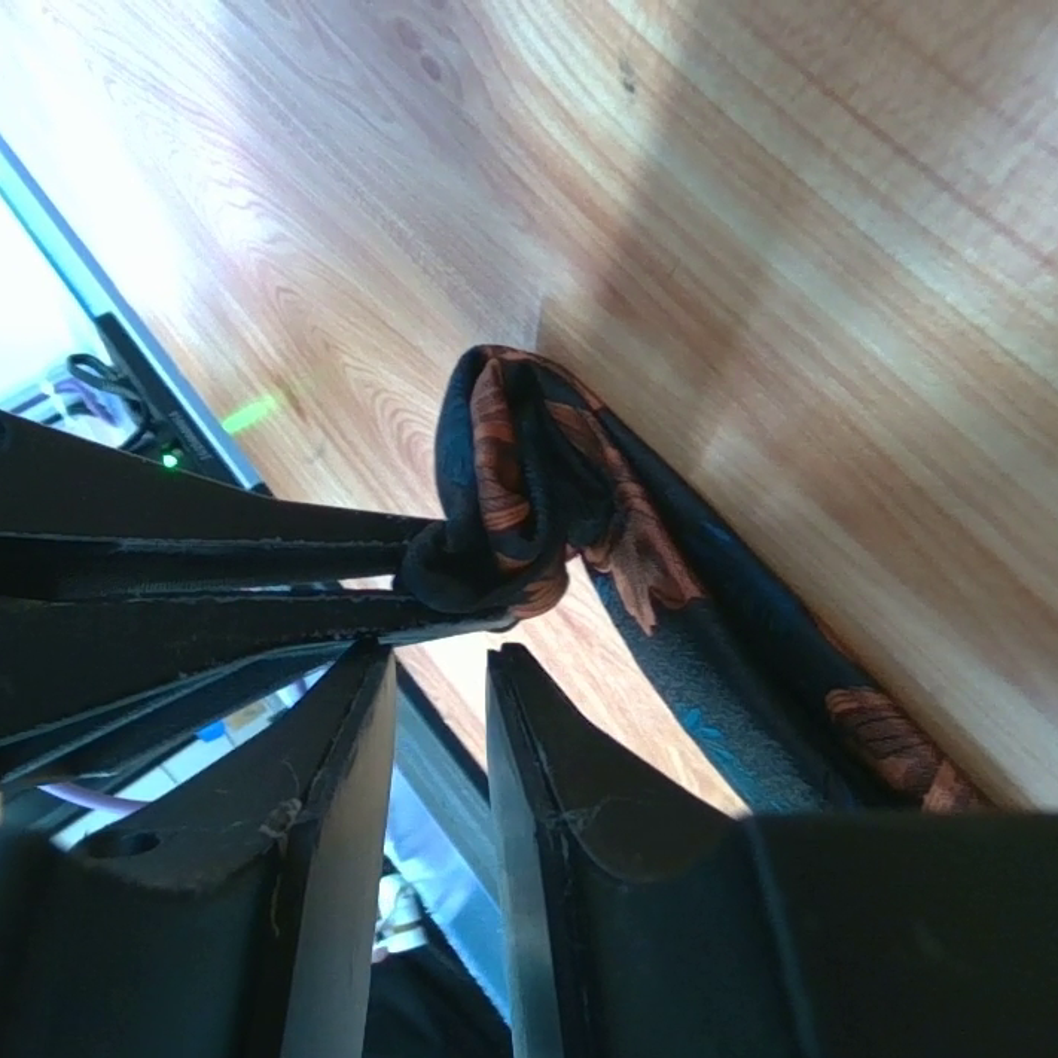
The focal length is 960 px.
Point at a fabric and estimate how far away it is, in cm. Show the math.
Location: (558, 488)
Endpoints: (435, 448), (974, 787)
Apparent span = sqrt((974 - 435)^2 + (787 - 448)^2) = 637 px
True span: about 8.2 cm
Depth = focal length * true span / apparent span = 960 * 8.2 / 637 = 12.4 cm
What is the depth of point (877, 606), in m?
0.109
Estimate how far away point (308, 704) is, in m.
0.106
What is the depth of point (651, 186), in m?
0.102
